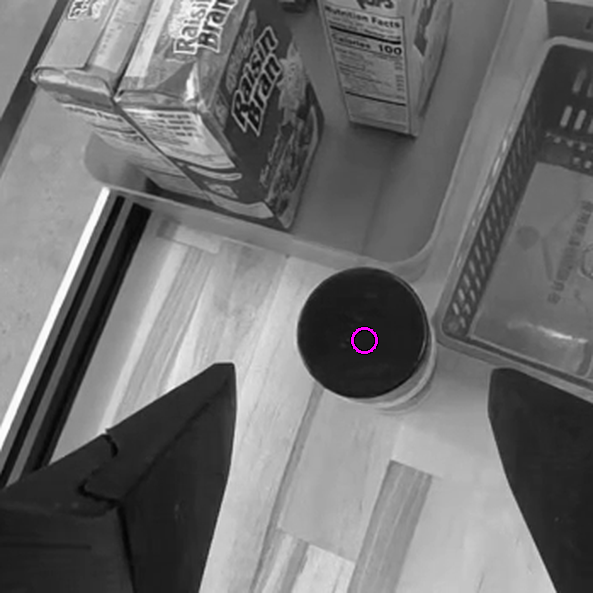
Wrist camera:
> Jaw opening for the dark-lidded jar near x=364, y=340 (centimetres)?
4.6
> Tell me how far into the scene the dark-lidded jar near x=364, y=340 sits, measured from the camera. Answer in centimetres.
18.3
